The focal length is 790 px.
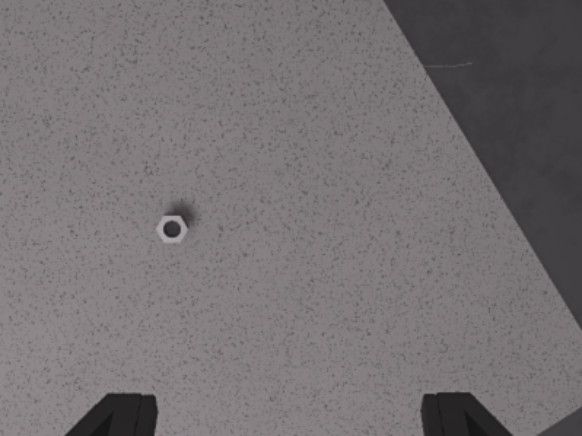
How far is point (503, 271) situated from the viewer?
15.15 inches

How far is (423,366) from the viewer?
391mm

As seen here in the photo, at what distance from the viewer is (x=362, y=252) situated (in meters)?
0.379

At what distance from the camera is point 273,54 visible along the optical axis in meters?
0.361

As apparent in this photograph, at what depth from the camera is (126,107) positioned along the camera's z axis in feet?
1.188

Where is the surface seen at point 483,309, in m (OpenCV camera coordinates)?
(0.096, 0.046, 0.388)

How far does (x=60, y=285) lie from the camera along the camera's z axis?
0.375 m

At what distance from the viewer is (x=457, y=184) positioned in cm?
37.6

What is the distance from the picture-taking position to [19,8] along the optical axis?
1.157 feet

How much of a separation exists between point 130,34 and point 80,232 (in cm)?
9.4

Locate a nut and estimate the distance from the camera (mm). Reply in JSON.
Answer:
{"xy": [165, 234], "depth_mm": 368}

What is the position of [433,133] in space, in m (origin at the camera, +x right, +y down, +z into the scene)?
(0.068, -0.040, 0.371)
